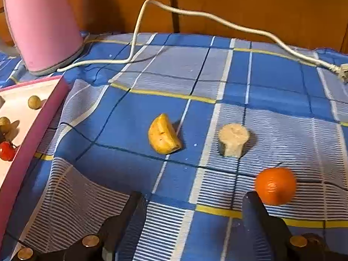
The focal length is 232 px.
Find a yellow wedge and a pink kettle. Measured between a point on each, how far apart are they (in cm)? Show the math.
Yellow wedge: pixel (163, 134), depth ≈ 24.2 cm
Pink kettle: pixel (35, 17), depth ≈ 31.1 cm
Offset across the image ≈ 33.7 cm
Depth offset = 31.1 - 24.2 = 6.9 cm
Distance = √(offset across the image² + depth offset²) = √(33.7² + 6.9²) = 34.4 cm
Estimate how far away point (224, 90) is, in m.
0.323
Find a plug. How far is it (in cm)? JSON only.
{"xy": [345, 70], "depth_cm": 33.0}
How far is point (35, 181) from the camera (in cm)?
21.9
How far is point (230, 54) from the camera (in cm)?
39.2
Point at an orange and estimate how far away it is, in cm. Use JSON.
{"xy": [275, 186], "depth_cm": 18.6}
